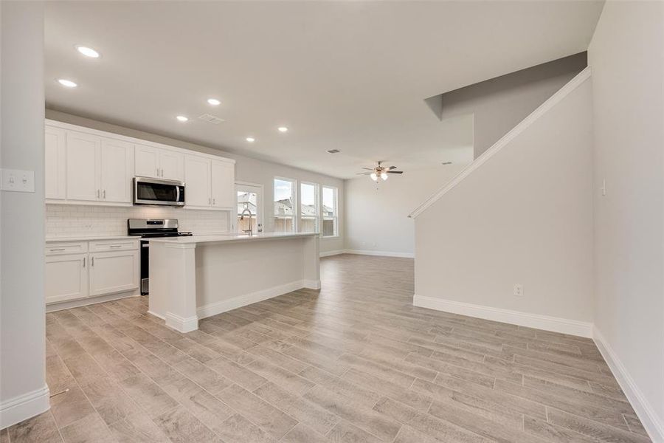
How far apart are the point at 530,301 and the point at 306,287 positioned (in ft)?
9.74

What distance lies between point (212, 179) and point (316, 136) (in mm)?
2191

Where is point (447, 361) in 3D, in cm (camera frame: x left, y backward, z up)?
(-91, -221, -110)

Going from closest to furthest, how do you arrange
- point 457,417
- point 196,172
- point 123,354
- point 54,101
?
point 457,417 < point 123,354 < point 54,101 < point 196,172

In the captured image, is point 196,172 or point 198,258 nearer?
point 198,258

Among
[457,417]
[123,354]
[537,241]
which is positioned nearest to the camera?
[457,417]

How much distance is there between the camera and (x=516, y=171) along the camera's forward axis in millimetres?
2971

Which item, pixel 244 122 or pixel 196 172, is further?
pixel 196 172

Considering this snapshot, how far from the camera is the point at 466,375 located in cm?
201

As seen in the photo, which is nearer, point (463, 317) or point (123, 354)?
point (123, 354)

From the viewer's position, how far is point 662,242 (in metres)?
1.35

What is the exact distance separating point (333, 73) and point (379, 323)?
2.70m

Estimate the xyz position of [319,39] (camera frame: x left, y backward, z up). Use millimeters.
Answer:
(105, -2414, 1565)

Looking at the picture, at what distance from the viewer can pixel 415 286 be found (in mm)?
3648

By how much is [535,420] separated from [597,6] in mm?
2913

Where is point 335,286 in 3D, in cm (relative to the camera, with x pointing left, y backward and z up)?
(-6, -478, -110)

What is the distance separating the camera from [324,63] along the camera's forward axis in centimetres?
278

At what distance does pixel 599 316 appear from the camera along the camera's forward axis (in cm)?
244

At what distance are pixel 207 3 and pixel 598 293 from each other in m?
3.93

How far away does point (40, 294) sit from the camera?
5.33 ft

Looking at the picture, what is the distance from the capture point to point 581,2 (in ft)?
6.78

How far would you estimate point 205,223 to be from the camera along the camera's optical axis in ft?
18.7

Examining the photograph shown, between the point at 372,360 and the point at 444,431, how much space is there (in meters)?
0.79
